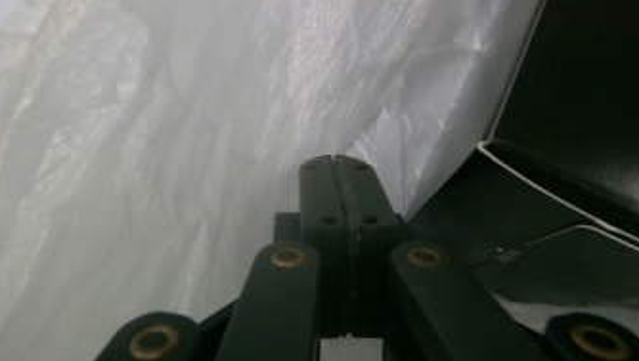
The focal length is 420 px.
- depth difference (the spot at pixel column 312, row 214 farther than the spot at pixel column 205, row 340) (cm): 2.3
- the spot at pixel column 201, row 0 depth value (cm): 15.6
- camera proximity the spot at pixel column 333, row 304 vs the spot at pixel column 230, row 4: spot at pixel column 333, row 304
